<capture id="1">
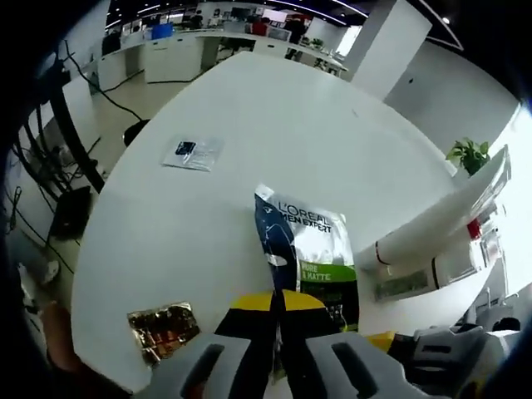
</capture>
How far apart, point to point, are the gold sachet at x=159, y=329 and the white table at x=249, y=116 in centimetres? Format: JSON {"result_cm": 30.3}
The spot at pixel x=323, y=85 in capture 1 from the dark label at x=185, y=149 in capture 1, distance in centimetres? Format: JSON {"result_cm": 55.5}
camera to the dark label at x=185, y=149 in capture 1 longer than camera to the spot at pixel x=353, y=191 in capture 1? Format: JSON {"result": false}
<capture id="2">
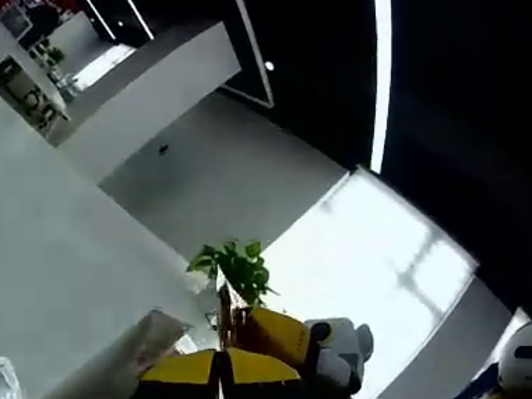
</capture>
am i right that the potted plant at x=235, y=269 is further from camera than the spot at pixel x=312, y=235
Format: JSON {"result": false}
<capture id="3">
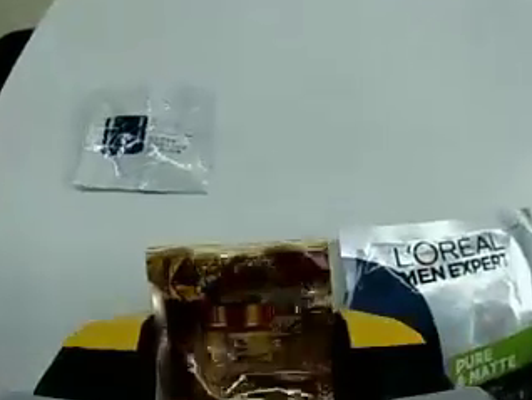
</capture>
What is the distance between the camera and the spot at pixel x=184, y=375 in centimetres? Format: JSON {"result_cm": 11.8}
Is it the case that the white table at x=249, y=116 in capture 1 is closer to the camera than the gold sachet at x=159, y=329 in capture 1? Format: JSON {"result": false}
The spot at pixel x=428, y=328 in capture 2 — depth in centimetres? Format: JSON {"result_cm": 206.3}
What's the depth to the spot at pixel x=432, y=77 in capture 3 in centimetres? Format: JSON {"result_cm": 20.4}
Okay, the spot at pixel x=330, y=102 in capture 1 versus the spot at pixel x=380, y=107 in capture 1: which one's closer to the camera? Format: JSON {"result": "spot at pixel x=330, y=102 in capture 1"}
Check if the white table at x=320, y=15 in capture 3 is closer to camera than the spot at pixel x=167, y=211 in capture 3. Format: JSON {"result": false}
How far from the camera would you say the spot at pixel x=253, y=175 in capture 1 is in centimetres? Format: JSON {"result_cm": 19.6}
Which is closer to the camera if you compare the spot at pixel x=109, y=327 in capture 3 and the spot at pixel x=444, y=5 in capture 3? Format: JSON {"result": "spot at pixel x=109, y=327 in capture 3"}
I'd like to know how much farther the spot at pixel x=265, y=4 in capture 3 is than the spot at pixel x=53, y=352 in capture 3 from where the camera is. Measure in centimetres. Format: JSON {"result_cm": 10.6}
